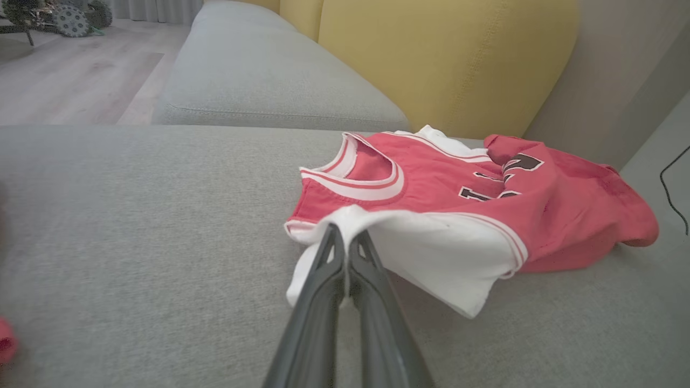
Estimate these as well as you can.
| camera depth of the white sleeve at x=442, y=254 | 13 cm |
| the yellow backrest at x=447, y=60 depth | 59 cm |
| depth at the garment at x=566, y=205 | 23 cm |
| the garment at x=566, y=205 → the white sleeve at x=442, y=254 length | 18 cm |
